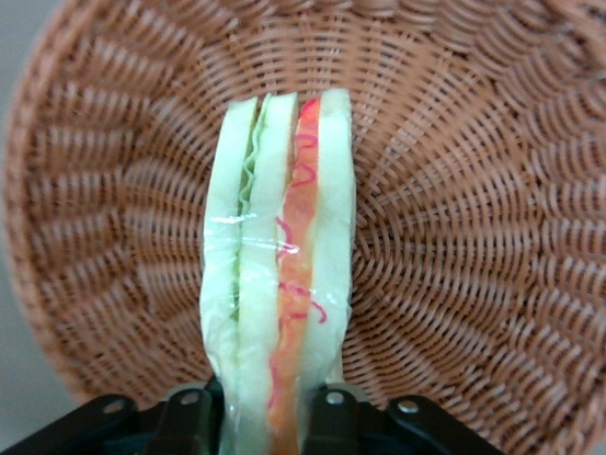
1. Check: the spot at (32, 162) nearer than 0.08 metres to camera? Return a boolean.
false
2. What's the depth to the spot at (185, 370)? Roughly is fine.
It's roughly 0.25 metres from the lens.
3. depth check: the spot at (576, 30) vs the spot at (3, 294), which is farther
The spot at (3, 294), by depth.
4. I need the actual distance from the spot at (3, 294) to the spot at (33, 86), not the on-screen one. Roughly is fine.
My estimate is 0.16 metres.
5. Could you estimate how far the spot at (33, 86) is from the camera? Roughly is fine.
0.18 metres.
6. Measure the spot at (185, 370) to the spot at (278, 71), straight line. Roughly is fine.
They're about 0.18 metres apart.
